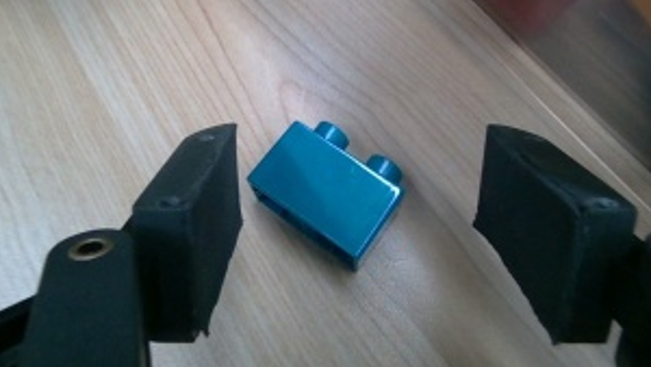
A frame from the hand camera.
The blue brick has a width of 20 millimetres.
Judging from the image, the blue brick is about 31 millimetres long.
